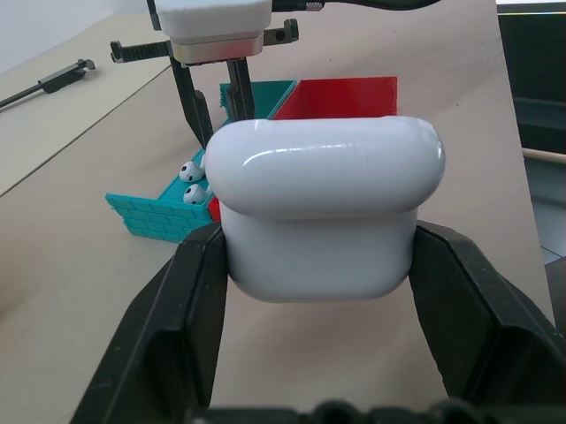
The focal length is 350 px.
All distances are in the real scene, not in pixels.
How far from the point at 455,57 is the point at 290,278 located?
32.6 cm

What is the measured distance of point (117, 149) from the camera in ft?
1.022

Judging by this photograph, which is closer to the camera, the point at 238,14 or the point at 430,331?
the point at 430,331

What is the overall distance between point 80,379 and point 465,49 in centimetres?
39.7

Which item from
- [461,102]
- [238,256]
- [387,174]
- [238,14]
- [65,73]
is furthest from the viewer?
[65,73]

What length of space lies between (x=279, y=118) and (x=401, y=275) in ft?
0.566

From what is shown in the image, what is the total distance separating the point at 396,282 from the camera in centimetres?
9.0

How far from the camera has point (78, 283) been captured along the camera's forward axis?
0.196 m

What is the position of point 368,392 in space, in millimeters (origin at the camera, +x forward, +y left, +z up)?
(115, -29, -59)

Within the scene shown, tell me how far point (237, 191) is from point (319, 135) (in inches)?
0.79

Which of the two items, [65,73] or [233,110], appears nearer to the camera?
[233,110]

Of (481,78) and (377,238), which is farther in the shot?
(481,78)

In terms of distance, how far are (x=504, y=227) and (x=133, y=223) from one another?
0.202m

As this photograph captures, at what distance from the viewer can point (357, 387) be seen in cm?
11.7

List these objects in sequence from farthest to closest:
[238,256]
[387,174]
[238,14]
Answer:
[238,14] > [238,256] > [387,174]

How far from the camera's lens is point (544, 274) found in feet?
0.476

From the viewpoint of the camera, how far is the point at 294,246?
0.084m

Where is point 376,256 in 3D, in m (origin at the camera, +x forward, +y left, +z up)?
(0.084, -0.023, -0.010)

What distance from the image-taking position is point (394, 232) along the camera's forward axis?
8.2 centimetres

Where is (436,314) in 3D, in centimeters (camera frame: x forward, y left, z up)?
(7.8, -3.5, -2.3)

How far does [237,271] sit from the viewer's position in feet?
0.298

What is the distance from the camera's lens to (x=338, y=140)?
2.72 inches
